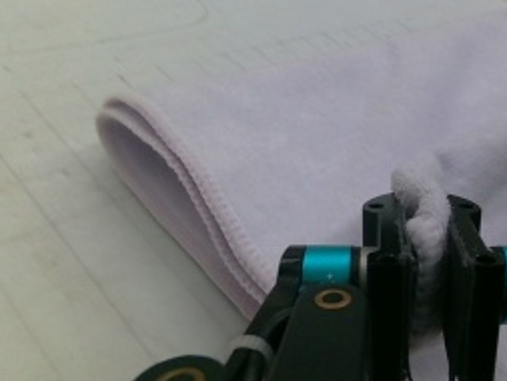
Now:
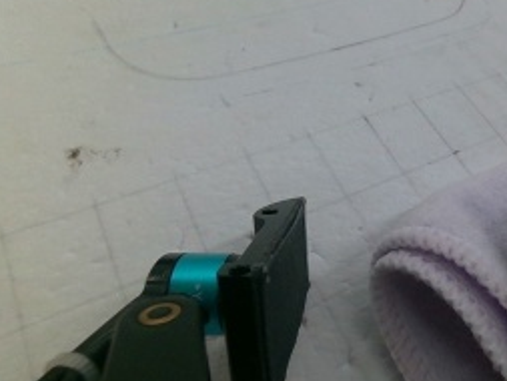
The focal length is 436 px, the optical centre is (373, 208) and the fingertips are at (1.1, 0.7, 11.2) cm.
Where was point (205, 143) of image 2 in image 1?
out of view
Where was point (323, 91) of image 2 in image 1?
[88, 62]
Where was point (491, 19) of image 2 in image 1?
[226, 25]
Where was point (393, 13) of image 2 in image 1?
[149, 21]
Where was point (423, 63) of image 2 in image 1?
[169, 48]
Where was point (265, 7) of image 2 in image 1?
[41, 17]
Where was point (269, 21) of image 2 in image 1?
[45, 25]
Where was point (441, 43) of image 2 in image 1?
[185, 38]
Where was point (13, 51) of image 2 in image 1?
out of view
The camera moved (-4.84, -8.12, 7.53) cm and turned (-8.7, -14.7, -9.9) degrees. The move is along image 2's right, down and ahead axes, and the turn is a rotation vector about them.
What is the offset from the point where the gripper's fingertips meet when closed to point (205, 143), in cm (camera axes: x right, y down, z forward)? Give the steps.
Same point in image 1: out of view, so can't triangulate
Depth ≈ 12.2 cm
Right of the camera = (x - centre x) * depth / focal length = (205 - 373) * 12.2 / 436 = -4.7 cm
Down from the camera = (y - centre y) * depth / focal length = (143 - 208) * 12.2 / 436 = -1.8 cm
Offset = (right, down, depth) - fingertips = (-4.7, -1.8, 12.2) - (1.1, 0.7, 11.2) = (-5.8, -2.5, 1.0) cm
If I closed now, would that point be between the fingertips? no
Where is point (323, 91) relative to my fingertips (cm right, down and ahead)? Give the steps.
Same point in image 1: (88, 62)
Lens distortion: small
Corrected for the turn = (88, 62) rotated by (8.7, 14.7, 9.9) degrees = (246, -30)
Parallax in y = -30 - 91 = -121 px
Pixels from centre = -30 - 208 = -238 px
Depth = (focal length * move down - pixels from centre * move ahead) / parallax = (436 * (-8.12) - (-238) * 7.53) / (-121) = (-3540.32 - (-1792.14)) / (-121) = -1748.18 / (-121) = 14.4 cm
Right of the camera = (x - centre x) * depth / focal length = (323 - 373) * 14.4 / 436 = -1.7 cm
Down from the camera = (y - centre y) * depth / focal length = (91 - 208) * 14.4 / 436 = -3.9 cm
Offset = (right, down, depth) - fingertips = (-1.7, -3.9, 14.4) - (1.1, 0.7, 11.2) = (-2.8, -4.6, 3.2) cm
If I closed now, would that point be between the fingertips? no
